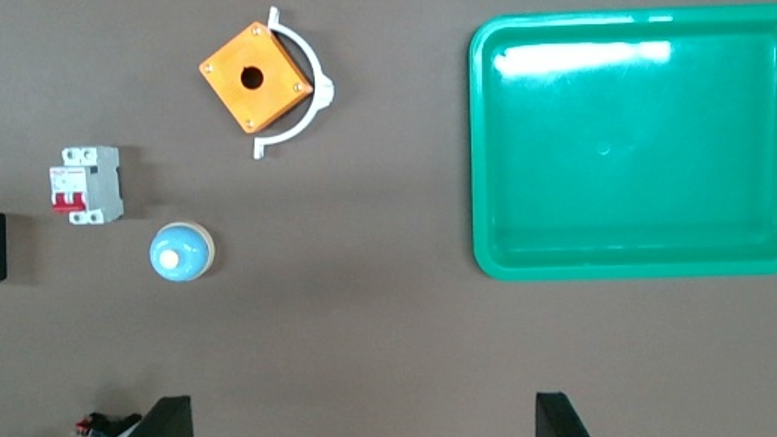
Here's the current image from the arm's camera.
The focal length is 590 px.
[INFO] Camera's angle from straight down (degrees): 12°
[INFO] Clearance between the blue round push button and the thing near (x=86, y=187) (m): 0.045 m
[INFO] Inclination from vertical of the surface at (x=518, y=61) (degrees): 90°
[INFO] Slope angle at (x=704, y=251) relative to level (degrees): 47°
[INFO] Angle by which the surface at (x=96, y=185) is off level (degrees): 84°
